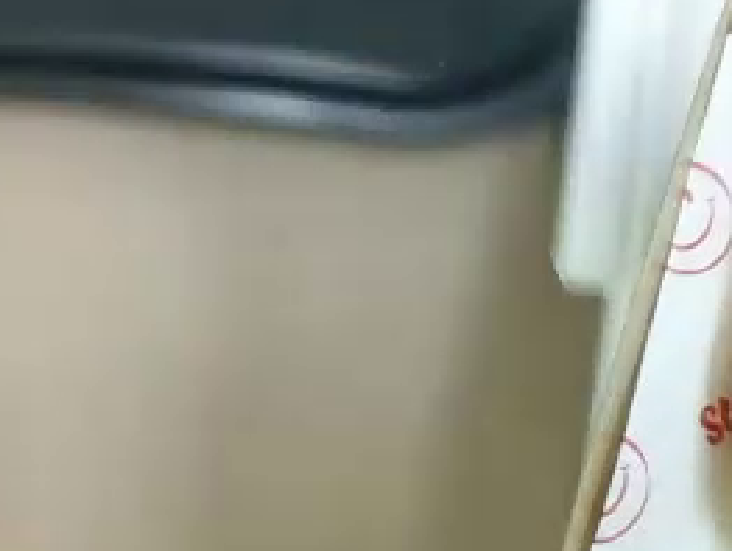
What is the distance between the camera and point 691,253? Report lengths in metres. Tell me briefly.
Measured from the camera, point 691,253 is 0.151 metres away.

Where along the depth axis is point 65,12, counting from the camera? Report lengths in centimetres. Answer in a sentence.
Relative to the camera, point 65,12 sits at a depth of 23.1 centimetres.

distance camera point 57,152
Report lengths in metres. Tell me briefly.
The distance from the camera to point 57,152 is 0.231 metres.

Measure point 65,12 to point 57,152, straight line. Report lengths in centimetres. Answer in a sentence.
The segment joining point 65,12 and point 57,152 has a length of 3.4 centimetres.

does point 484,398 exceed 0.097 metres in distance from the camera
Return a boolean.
True

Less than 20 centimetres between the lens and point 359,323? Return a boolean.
False

